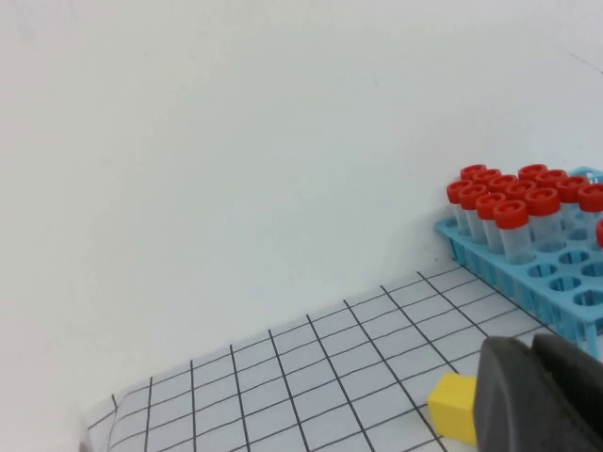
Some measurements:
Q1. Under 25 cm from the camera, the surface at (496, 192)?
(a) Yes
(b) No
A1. (b)

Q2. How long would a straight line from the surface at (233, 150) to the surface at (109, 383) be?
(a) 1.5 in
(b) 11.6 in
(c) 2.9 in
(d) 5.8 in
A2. (b)

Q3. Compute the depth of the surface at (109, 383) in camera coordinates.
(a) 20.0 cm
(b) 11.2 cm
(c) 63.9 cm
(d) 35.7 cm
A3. (c)

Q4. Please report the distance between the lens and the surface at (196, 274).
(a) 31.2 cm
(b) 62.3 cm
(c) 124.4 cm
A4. (b)

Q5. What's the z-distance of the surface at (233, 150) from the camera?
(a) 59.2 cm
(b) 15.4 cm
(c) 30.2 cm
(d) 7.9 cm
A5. (a)

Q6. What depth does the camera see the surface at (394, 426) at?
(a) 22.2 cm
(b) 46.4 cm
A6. (b)

